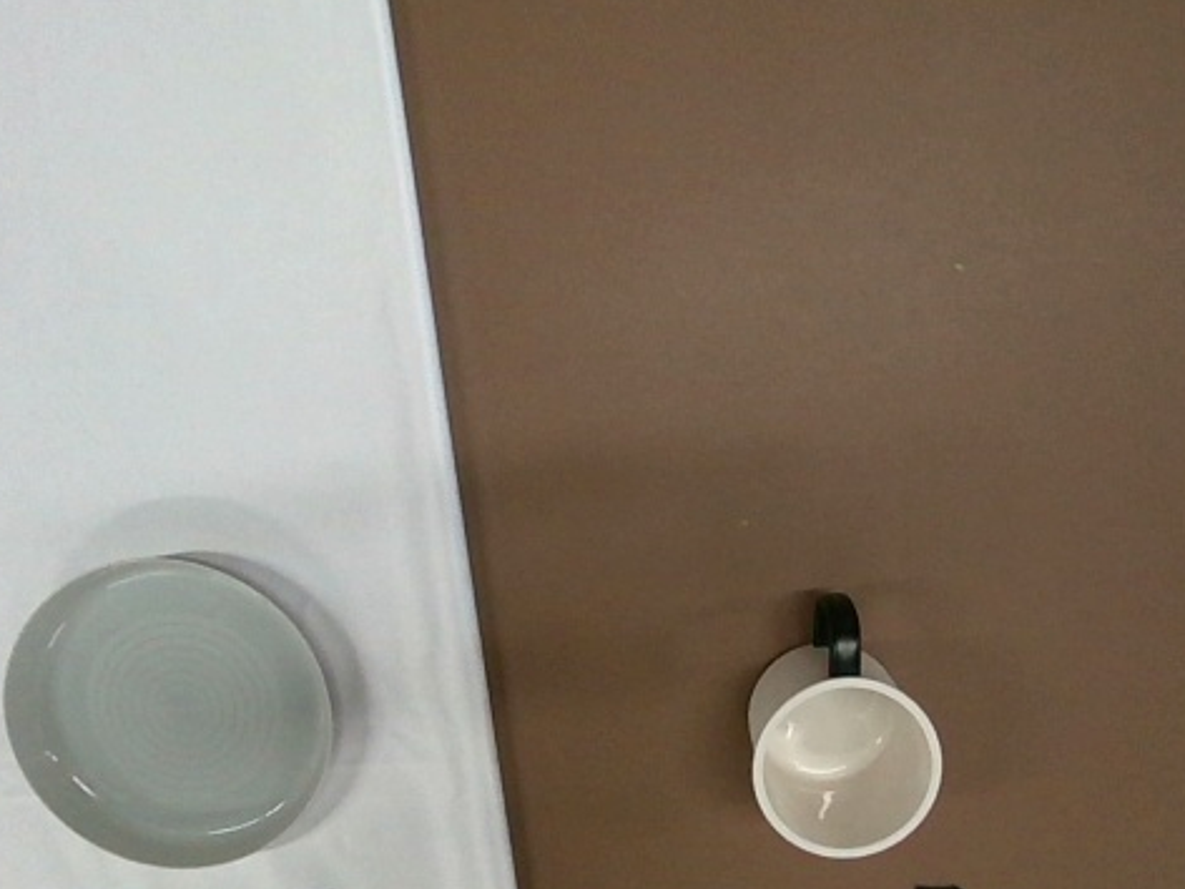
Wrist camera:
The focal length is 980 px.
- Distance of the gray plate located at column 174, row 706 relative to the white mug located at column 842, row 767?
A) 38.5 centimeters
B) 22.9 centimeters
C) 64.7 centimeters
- A
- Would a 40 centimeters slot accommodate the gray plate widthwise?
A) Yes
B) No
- A
